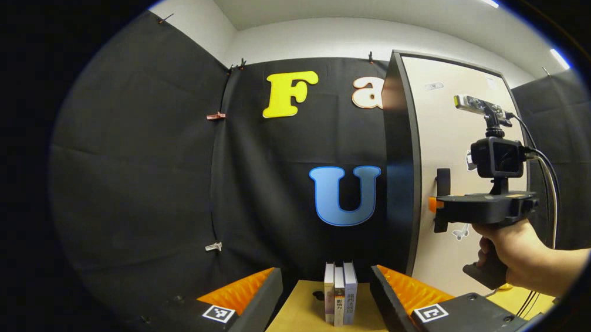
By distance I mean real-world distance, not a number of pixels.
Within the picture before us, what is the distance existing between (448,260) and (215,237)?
941mm

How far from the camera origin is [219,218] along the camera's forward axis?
846 millimetres

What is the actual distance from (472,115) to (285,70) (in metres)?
0.932

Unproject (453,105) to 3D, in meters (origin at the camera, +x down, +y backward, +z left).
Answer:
(-0.172, -0.294, -0.347)

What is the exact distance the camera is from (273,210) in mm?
859

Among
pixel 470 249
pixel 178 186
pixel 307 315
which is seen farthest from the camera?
pixel 178 186

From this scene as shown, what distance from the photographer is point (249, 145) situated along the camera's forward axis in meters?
0.901

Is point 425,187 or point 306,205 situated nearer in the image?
point 425,187

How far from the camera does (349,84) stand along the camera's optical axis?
86.3cm

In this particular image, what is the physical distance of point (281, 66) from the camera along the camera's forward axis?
942mm

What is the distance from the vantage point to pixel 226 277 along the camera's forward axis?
31.37 inches

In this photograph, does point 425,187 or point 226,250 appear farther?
point 226,250

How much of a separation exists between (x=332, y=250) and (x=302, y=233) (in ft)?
0.562

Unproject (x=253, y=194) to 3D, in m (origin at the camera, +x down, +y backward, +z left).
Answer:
(0.151, -0.875, 0.202)

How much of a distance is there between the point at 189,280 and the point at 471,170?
104.8 cm

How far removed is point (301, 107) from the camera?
0.890 meters

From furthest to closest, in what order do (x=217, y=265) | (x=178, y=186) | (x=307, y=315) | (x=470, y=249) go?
(x=217, y=265), (x=178, y=186), (x=307, y=315), (x=470, y=249)

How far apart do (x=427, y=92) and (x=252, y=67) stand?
97.5cm

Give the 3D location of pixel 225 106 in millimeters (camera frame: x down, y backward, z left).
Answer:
(-370, -936, 389)

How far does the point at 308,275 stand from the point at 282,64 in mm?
1308

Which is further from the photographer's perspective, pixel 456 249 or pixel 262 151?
pixel 262 151

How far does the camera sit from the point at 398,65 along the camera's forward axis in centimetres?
36.6

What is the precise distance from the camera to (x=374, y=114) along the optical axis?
819mm
